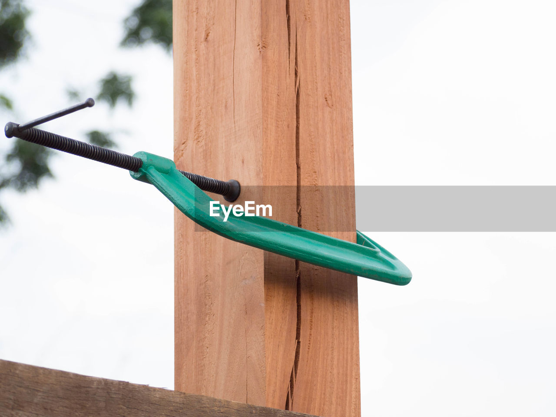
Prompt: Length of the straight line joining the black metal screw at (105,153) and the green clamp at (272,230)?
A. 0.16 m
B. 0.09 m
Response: A

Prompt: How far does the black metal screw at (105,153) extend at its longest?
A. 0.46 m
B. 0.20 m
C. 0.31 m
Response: B

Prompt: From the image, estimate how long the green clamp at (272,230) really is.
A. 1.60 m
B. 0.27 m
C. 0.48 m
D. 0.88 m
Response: B

